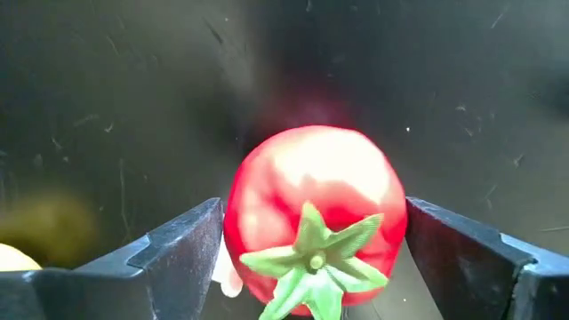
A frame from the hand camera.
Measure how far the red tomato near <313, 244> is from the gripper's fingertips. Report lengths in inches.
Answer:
0.8 in
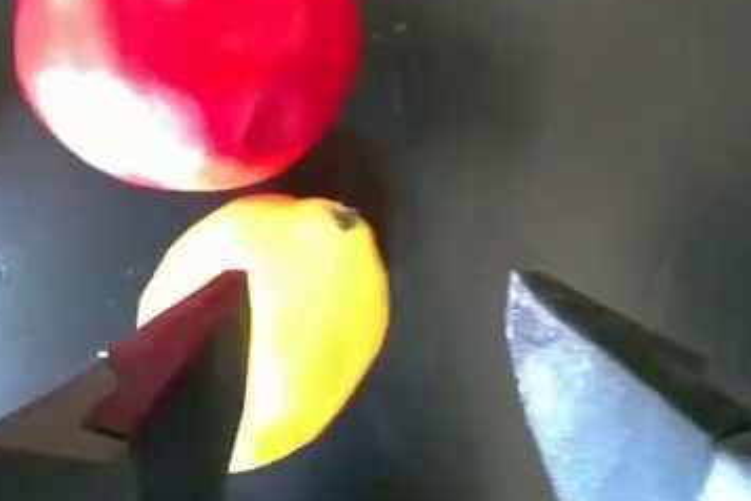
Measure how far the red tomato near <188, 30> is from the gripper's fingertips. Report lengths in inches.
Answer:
2.2 in
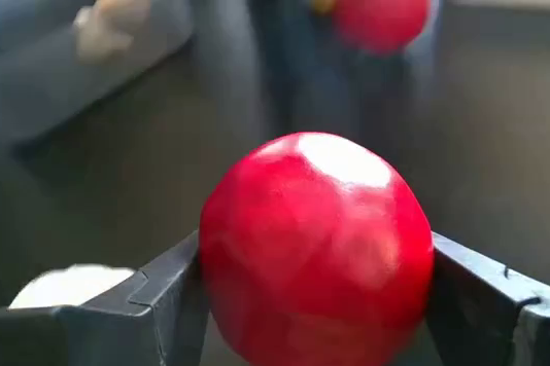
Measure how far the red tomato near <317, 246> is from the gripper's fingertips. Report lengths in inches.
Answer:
1.6 in
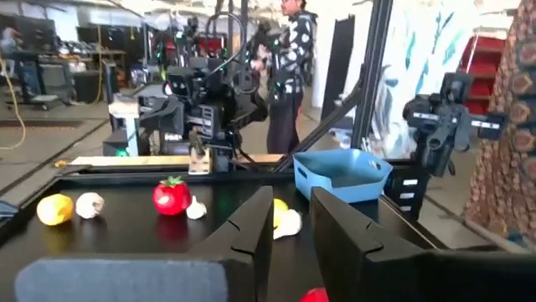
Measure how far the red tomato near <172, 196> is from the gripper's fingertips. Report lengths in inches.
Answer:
17.0 in
